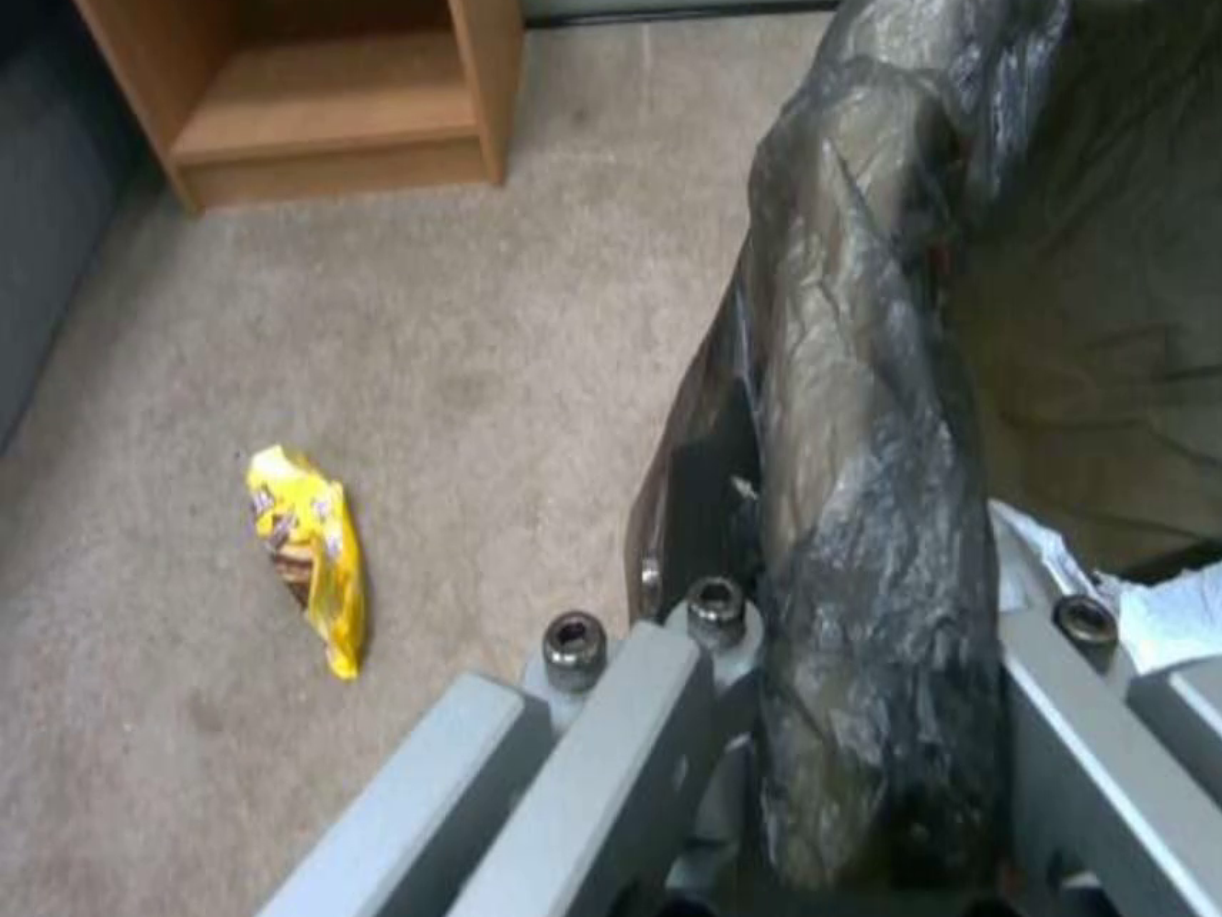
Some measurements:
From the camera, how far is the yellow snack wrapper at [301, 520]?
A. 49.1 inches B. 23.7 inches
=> B
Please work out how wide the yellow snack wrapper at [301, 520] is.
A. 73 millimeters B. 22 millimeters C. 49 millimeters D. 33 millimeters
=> A
